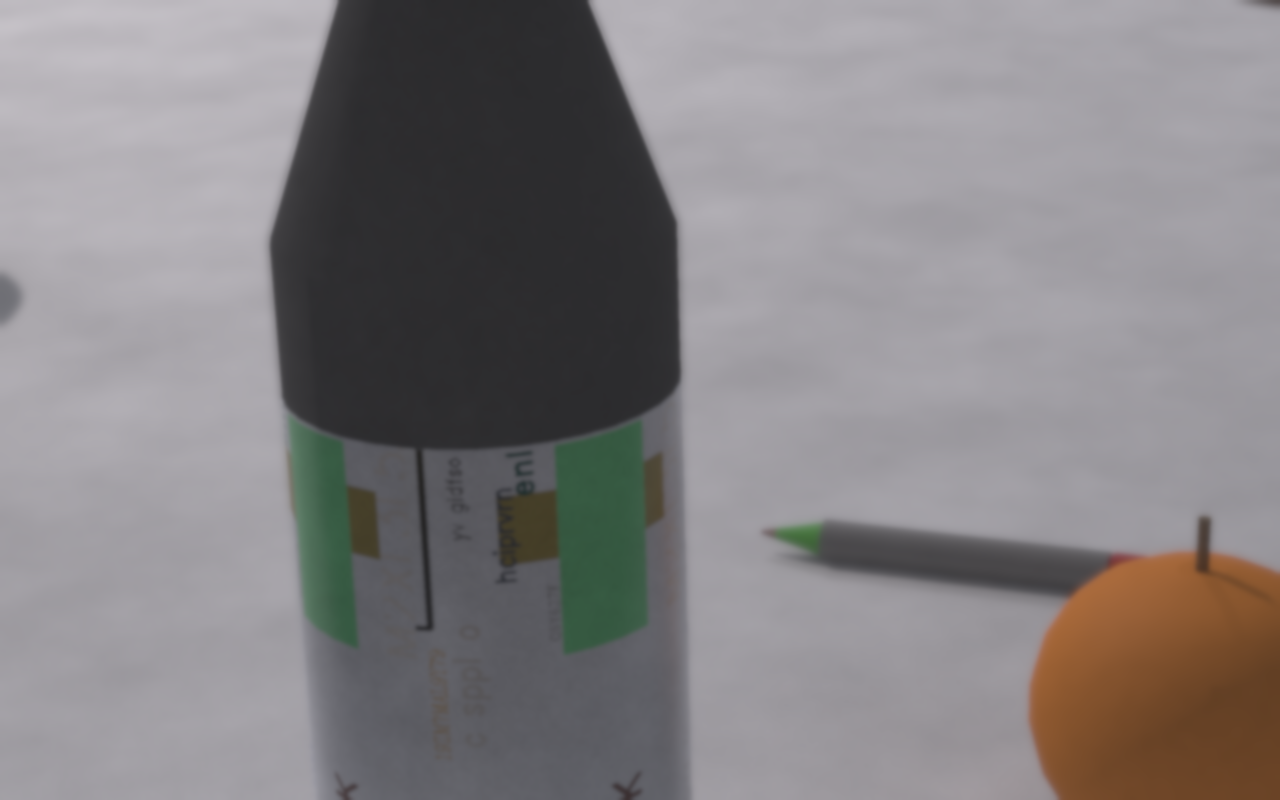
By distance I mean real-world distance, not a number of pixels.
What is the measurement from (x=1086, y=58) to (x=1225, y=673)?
0.700 meters

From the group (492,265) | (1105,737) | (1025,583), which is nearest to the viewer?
(492,265)

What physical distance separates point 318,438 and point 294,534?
0.023m

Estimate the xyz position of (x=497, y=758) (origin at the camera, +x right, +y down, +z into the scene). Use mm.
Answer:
(-21, 52, 358)

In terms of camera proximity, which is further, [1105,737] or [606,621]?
[1105,737]

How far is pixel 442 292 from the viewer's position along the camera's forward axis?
334 mm

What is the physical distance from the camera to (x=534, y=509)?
0.346 metres

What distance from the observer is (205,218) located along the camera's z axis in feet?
2.898

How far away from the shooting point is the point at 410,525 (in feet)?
1.137

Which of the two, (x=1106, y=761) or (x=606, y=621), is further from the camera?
(x=1106, y=761)

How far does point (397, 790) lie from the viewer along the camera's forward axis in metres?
0.363

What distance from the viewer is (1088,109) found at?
0.998m

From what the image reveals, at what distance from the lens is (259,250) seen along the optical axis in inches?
33.19

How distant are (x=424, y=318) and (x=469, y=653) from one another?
5.0 centimetres

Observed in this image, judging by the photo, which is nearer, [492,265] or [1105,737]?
[492,265]

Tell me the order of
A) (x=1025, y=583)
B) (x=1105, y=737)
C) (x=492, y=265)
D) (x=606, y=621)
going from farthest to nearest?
(x=1025, y=583) → (x=1105, y=737) → (x=606, y=621) → (x=492, y=265)

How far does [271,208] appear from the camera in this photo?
893 mm

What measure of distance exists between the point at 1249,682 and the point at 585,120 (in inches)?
6.41

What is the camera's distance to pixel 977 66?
1.078 metres

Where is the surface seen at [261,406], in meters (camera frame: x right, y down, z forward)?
(-0.107, 0.002, 0.697)

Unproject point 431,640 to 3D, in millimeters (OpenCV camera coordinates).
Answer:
(-30, 34, 352)

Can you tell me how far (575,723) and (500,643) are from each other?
0.059 ft

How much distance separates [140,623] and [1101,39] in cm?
68.2
